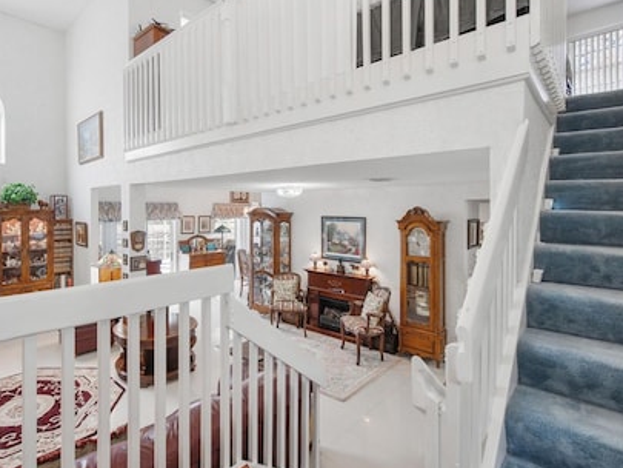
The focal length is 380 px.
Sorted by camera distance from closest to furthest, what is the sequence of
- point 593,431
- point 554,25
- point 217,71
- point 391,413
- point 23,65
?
point 593,431 → point 554,25 → point 217,71 → point 391,413 → point 23,65

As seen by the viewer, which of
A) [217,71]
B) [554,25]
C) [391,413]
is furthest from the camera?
[391,413]

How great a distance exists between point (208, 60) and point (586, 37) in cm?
597

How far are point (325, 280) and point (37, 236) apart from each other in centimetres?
455

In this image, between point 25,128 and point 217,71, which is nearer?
point 217,71

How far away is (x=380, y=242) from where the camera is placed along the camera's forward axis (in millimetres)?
5816

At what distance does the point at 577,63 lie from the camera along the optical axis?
622 centimetres

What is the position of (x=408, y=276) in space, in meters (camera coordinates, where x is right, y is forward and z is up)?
(1.25, 5.52, -0.55)

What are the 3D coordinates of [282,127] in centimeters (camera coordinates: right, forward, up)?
(-22, 254, 74)

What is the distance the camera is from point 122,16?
432cm

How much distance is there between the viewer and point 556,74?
235 centimetres

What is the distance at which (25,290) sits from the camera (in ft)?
16.2

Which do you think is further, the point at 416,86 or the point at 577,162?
the point at 577,162

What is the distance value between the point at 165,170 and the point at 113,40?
2388mm

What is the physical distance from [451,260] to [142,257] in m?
3.94

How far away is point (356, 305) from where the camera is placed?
5786 mm

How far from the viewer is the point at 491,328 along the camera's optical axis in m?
1.48

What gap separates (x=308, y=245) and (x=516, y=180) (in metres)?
5.01

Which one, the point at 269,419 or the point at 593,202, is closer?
the point at 269,419

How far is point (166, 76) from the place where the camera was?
11.1 feet

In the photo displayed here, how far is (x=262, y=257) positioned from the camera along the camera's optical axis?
6.85m

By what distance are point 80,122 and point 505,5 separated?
566cm

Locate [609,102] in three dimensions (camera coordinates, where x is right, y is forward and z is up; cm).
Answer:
(215, 318, 100)
